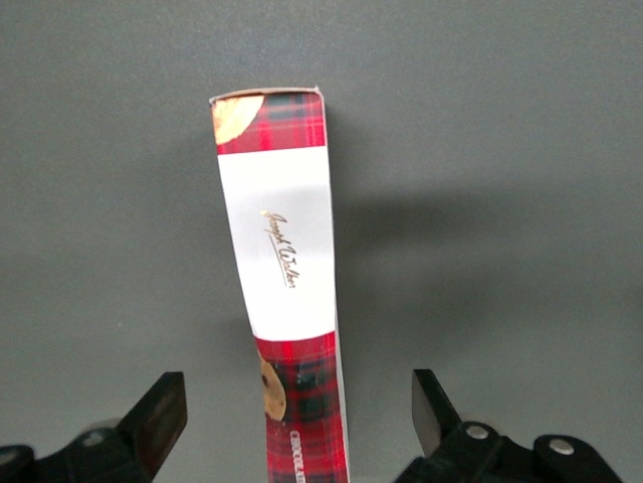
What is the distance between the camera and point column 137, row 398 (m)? 0.273
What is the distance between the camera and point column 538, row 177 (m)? 0.217
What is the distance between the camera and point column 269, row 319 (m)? 0.163
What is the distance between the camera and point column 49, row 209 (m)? 0.233
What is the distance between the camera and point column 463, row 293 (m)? 0.240
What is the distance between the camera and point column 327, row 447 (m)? 0.185
